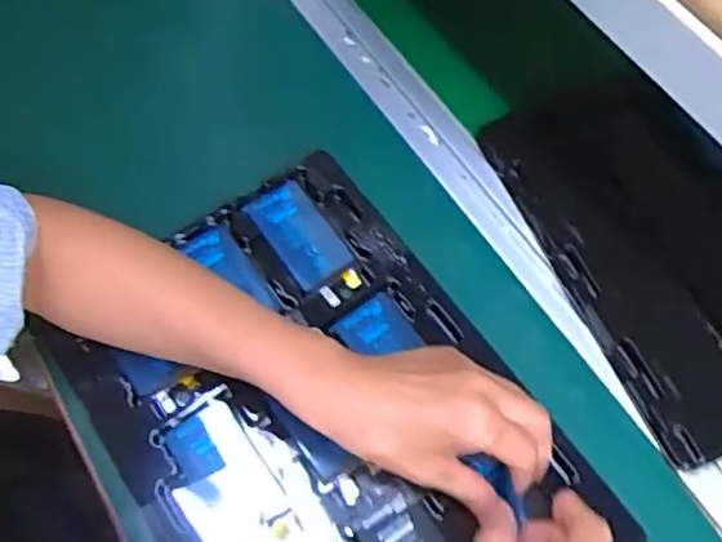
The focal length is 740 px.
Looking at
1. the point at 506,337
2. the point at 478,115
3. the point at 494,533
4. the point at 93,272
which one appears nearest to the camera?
the point at 494,533

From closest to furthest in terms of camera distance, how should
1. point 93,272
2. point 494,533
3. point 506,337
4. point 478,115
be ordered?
point 494,533 < point 93,272 < point 506,337 < point 478,115

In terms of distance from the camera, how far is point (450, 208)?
1.741 ft

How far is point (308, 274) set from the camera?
19.58 inches

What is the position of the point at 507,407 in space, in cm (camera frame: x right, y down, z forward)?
(7.8, 7.3, 39.5)

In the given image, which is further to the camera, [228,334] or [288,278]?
[288,278]

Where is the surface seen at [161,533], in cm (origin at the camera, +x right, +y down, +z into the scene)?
(-11.4, 15.0, 42.0)

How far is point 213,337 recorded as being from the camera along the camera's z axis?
41.8 cm

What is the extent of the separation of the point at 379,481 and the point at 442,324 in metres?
0.11

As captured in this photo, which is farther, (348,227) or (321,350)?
(348,227)

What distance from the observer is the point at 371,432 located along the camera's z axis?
391mm

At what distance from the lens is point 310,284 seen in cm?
49.5

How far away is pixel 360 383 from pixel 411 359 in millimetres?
35

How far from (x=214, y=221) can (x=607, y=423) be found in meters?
0.29

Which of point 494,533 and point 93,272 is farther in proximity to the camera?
point 93,272

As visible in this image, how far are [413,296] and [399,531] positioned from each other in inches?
5.82

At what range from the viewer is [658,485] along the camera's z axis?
0.44m

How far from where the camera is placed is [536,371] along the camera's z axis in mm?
474

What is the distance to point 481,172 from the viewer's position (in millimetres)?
536

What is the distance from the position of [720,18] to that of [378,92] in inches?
11.85

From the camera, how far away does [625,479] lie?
1.461 feet

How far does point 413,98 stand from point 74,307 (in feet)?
0.95

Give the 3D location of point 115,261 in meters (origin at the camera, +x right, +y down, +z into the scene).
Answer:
(-0.145, -0.006, 0.434)
